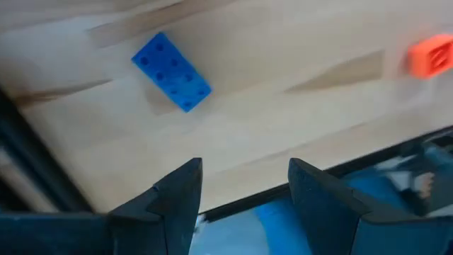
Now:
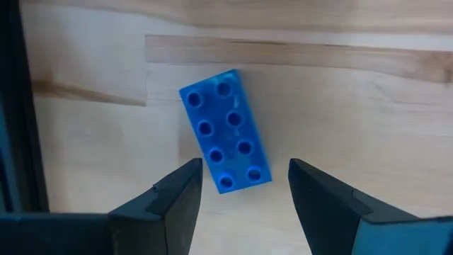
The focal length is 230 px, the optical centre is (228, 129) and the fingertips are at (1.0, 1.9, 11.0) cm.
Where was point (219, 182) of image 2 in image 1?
[183, 105]
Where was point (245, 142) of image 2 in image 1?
[187, 74]
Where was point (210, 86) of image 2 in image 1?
[150, 48]
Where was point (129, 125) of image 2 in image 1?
[106, 99]
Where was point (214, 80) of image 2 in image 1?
[151, 43]
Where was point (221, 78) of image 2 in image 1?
[155, 40]
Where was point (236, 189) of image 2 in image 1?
[194, 105]
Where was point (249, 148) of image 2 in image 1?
[191, 77]
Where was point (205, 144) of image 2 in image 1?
[164, 86]
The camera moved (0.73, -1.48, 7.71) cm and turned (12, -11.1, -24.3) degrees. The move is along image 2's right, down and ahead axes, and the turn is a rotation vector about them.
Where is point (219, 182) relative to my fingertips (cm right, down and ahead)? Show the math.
Match in image 1: (183, 105)
Lens distortion: small
Corrected for the turn = (183, 105) rotated by (-12, 11.1, 24.3) degrees = (231, 145)
Disparity in y = 145 − 182 = -37 px
Pixels from centre = 145 − 129 = 16 px
Depth = (focal length × move down − pixels from centre × move ahead) / disparity = (230 × (-1.48) − 16 × 7.71) / (-37) = (-340.4 − 123.36) / (-37) = -463.76 / (-37) = 12.5 cm
Right of the camera = (x − centre x) × depth / focal length = (219 − 228) × 12.5 / 230 = -0.5 cm
Down from the camera = (y − centre y) × depth / focal length = (182 − 129) × 12.5 / 230 = 2.9 cm
Offset = (right, down, depth) − fingertips = (-0.5, 2.9, 12.5) − (1.0, 1.9, 11.0) = (-1.5, 1.0, 1.5) cm
Between the fingers? maybe
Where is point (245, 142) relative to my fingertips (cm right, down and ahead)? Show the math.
Match in image 1: (187, 74)
Lens distortion: small
Corrected for the turn = (187, 74) rotated by (-12, 11.1, 24.3) degrees = (247, 120)
Disparity in y = 120 − 142 = -22 px
Pixels from centre = 120 − 129 = -9 px
Depth = (focal length × move down − pixels from centre × move ahead) / disparity = (230 × (-1.48) − (-9) × 7.71) / (-22) = (-340.4 − (-69.39)) / (-22) = -271.01 / (-22) = 12.3 cm
Right of the camera = (x − centre x) × depth / focal length = (245 − 228) × 12.3 / 230 = 0.9 cm
Down from the camera = (y − centre y) × depth / focal length = (142 − 129) × 12.3 / 230 = 0.7 cm
Offset = (right, down, depth) − fingertips = (0.9, 0.7, 12.3) − (1.0, 1.9, 11.0) = (-0.1, -1.2, 1.3) cm
Between the fingers? no
